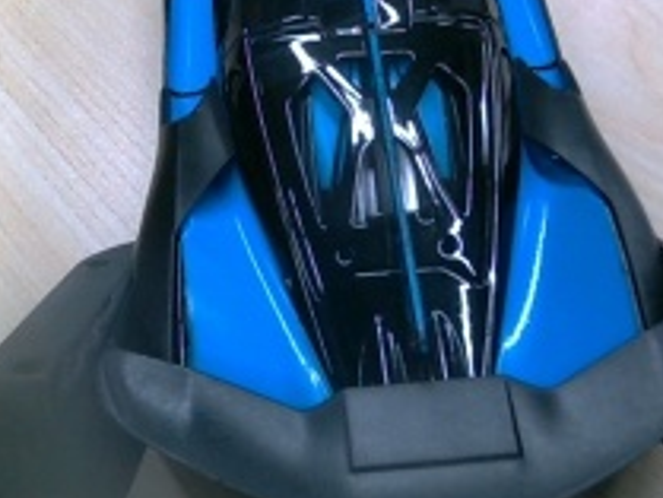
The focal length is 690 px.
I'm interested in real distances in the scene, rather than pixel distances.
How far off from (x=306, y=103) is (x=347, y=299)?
1.10 inches

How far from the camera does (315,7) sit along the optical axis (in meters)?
0.10

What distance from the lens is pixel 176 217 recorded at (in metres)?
0.08

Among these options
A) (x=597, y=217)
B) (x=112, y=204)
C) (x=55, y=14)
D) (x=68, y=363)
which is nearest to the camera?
(x=68, y=363)

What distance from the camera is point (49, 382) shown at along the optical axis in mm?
62

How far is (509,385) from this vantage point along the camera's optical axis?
2.86 inches

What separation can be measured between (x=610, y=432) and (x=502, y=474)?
0.01 m

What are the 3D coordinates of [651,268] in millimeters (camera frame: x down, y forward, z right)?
(2, 78, 36)

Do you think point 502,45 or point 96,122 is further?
point 96,122

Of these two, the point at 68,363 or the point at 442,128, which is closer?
the point at 68,363

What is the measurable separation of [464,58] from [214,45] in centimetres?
3.9

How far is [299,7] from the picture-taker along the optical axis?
0.321ft

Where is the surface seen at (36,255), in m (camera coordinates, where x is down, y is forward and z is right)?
(0.001, 0.117, -0.050)

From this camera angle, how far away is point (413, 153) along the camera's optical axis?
8.8 centimetres

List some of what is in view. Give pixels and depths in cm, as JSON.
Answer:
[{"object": "blue toy car", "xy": [375, 163], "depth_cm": 8.8}]

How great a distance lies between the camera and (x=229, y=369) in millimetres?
77

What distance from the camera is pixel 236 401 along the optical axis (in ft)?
0.20

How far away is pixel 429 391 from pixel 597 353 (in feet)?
0.07
